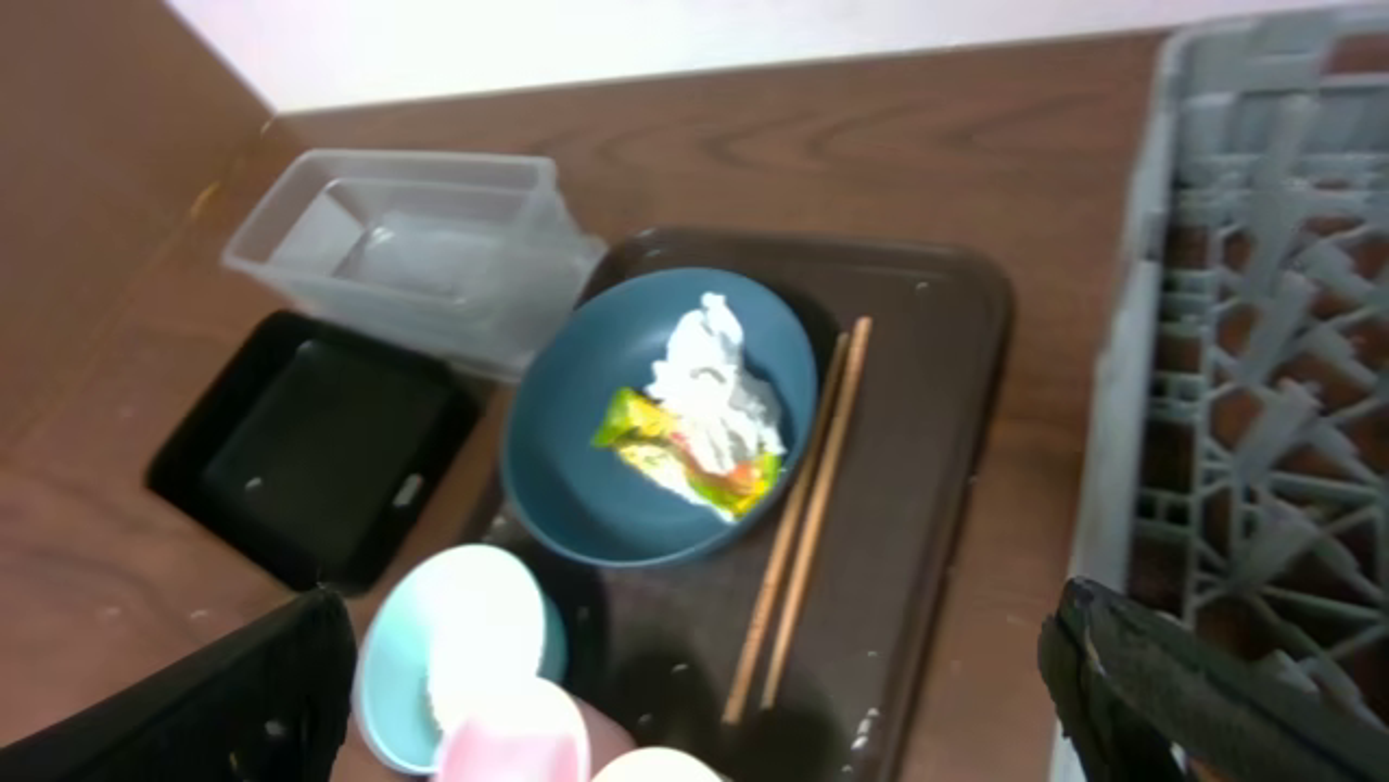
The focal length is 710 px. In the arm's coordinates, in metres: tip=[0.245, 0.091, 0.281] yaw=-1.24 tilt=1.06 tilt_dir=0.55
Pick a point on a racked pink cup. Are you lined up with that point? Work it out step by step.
Racked pink cup: at (532, 737)
Where the gripper would land if lowered vertically: below the picture
Error right in the picture ≈ -0.160 m
Error up in the picture ≈ 0.022 m
Picture right, in the arm's axes = (cos(yaw), sin(yaw)) = (cos(-1.24), sin(-1.24)) = (0.325, -0.946)
Picture up, in the arm's axes = (-sin(yaw), cos(yaw)) = (0.946, 0.325)
Move = error right * picture right + error up * picture up = -0.160 * (0.325, -0.946) + 0.022 * (0.946, 0.325) = (-0.031, 0.159) m
Target = tip + move = (0.245, 0.091) + (-0.031, 0.159) = (0.214, 0.250) m
Distance to move = sqrt((-0.031)^2 + 0.159^2) = 0.162 m
Lined up (within 0.02 m)? 0.162 >= 0.02, so no
